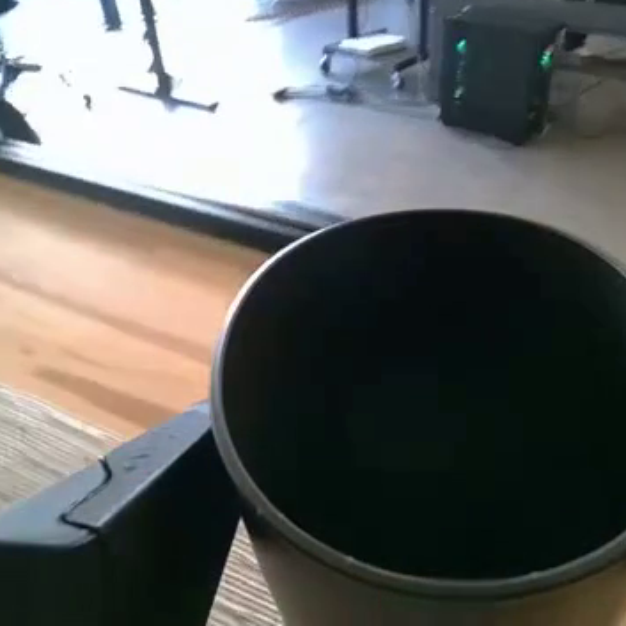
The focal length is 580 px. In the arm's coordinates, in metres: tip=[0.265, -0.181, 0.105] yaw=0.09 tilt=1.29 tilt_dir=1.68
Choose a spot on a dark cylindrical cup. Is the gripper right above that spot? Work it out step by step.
Dark cylindrical cup: at (453, 403)
Going straight down, the gripper lands at: (441, 555)
Gap right in the picture ≈ 0.003 m
Gap up in the picture ≈ 0.017 m
Picture right, in the arm's axes = (cos(yaw), sin(yaw)) = (cos(0.09), sin(0.09)) = (0.996, 0.090)
Picture up, in the arm's axes = (-sin(yaw), cos(yaw)) = (-0.090, 0.996)
Move = gap right · picture right + gap up · picture up = 0.003 · (0.996, 0.090) + 0.017 · (-0.090, 0.996) = (0.001, 0.017) m
Goal = tip + move = (0.265, -0.181) + (0.001, 0.017) = (0.266, -0.164) m
Length of the move = √(0.001² + 0.017²) = 0.017 m
Lined up (within 0.02 m)? 0.017 < 0.02, so yes
